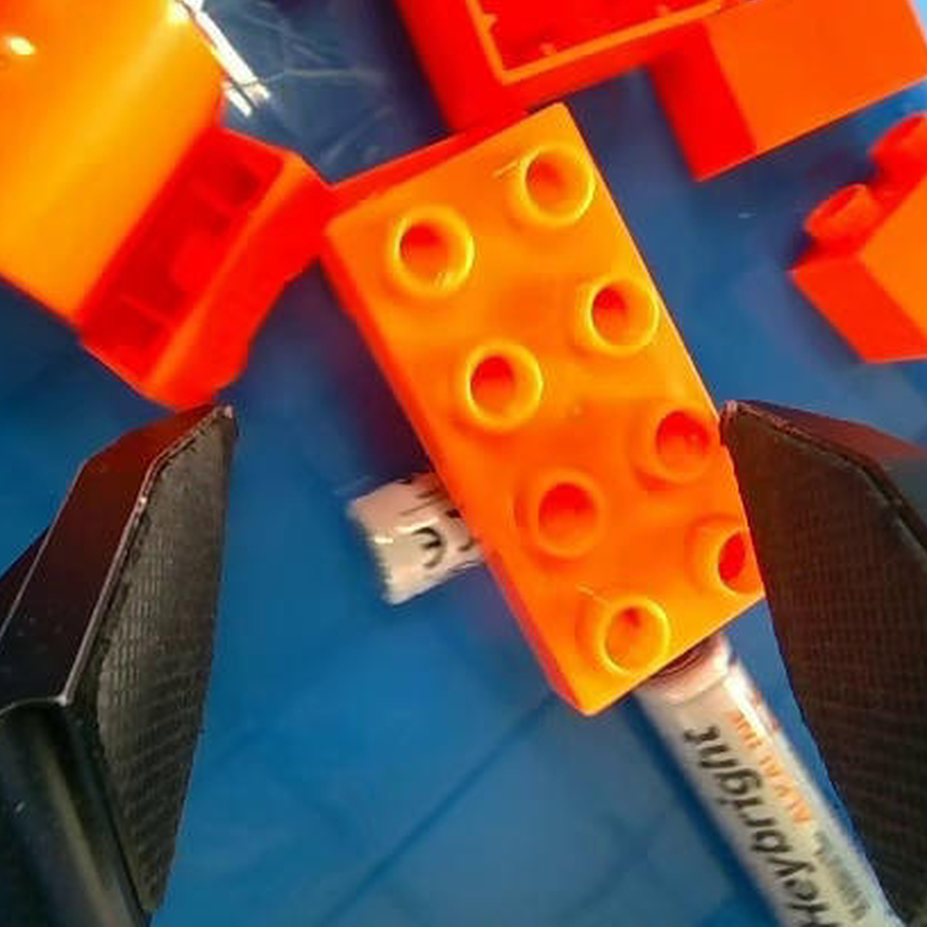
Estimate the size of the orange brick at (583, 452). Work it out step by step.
Physical size ≈ 6.6 cm
Endpoints: (435, 168), (685, 648)
Apparent size = √((685 - 435)² + (648 - 168)²) = 541 px
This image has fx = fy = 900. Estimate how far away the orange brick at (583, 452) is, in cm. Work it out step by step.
Distance = focal length · physical size / apparent size = 900 · 6.6 / 541 = 11.0 cm
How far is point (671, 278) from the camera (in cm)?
12.9
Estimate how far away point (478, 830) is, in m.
0.12
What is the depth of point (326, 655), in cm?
11.6
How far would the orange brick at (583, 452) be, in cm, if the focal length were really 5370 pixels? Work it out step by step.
Distance = focal length · physical size / apparent size = 5370 · 6.6 / 541 = 65.5 cm
